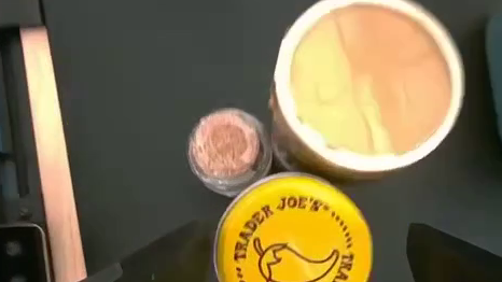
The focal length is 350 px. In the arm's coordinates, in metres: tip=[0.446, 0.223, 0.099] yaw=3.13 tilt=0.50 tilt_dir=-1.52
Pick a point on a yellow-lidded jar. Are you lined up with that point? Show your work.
Yellow-lidded jar: at (294, 251)
Where the gripper would land: (313, 232)
Offset right in the image: about -0.006 m
Offset up in the image: about -0.005 m
Image right, in the arm's axes = (cos(yaw), sin(yaw)) = (cos(3.13), sin(3.13)) = (-1.000, 0.012)
Image up, in the arm's axes = (-sin(yaw), cos(yaw)) = (-0.012, -1.000)
Move = offset right * image right + offset up * image up = -0.006 * (-1.000, 0.012) + (-0.005) * (-0.012, -1.000) = (0.006, 0.005) m
Target = tip + move = (0.446, 0.223) + (0.006, 0.005) = (0.452, 0.228) m
Distance to move = sqrt(0.006^2 + 0.005^2) = 0.008 m
Lined up (within 0.02 m)? 0.008 < 0.02, so yes
